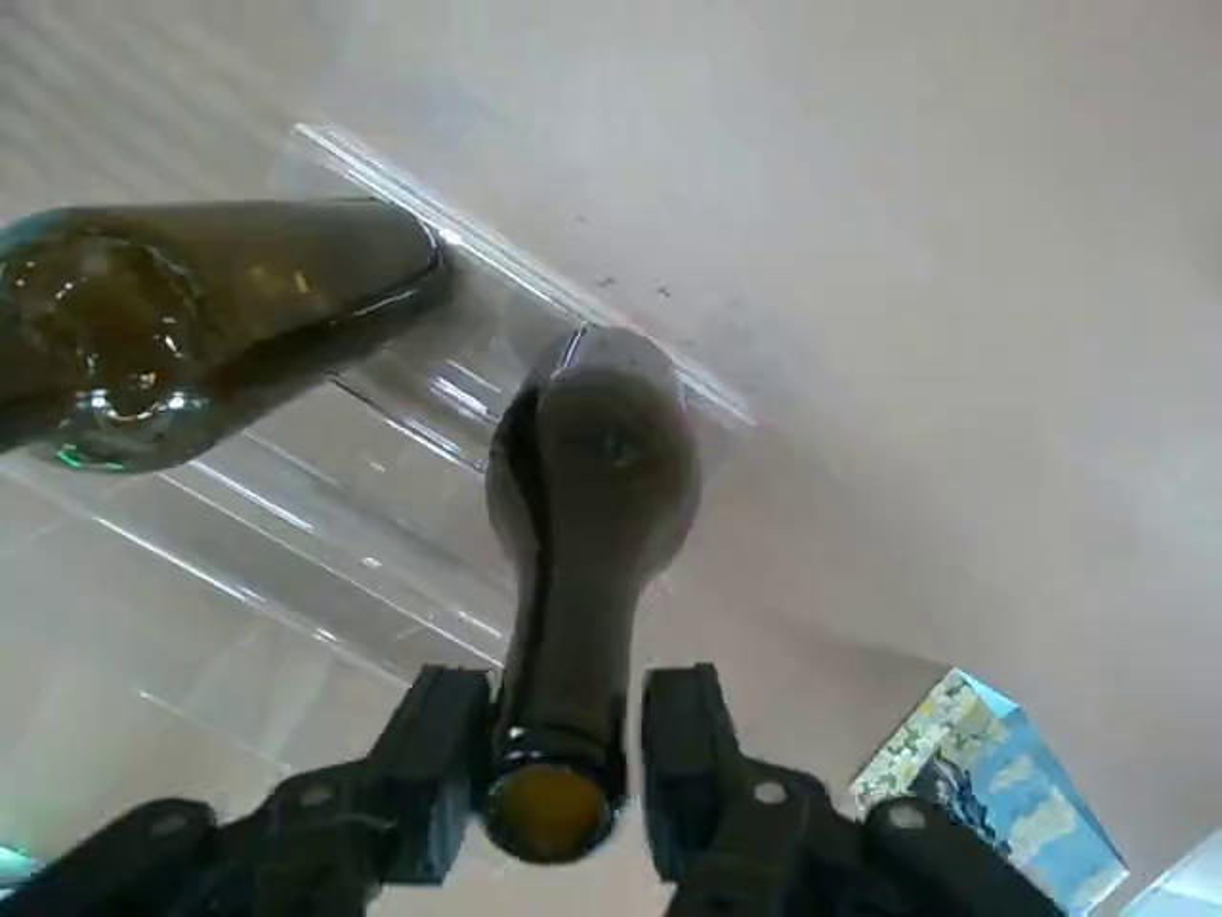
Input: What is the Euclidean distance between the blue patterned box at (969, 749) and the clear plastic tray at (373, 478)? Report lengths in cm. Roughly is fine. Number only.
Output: 40
